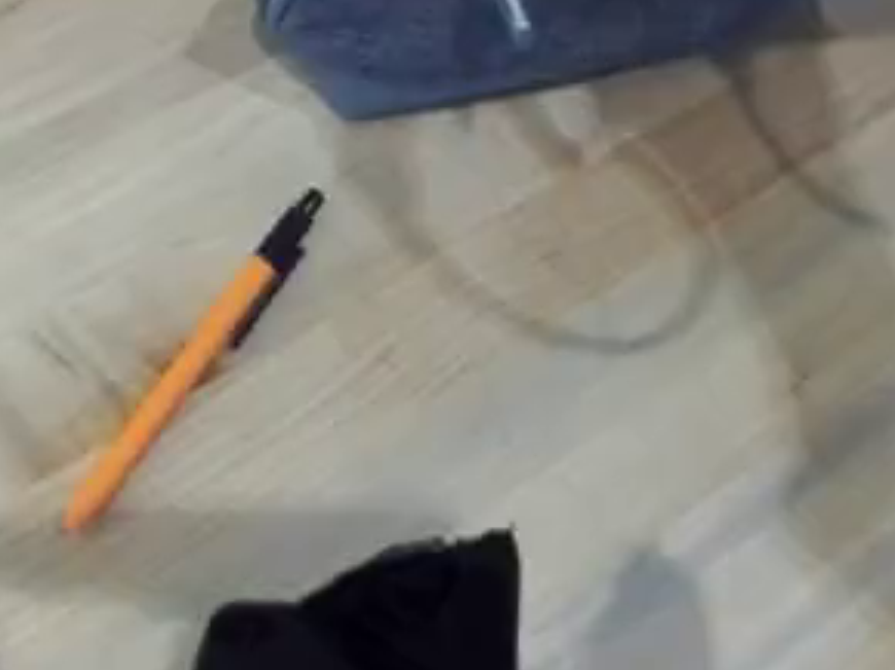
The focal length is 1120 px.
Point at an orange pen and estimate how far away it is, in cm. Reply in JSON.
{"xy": [226, 325], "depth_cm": 39.0}
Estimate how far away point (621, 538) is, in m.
0.432
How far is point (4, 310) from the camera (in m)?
0.380
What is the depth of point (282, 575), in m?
0.395
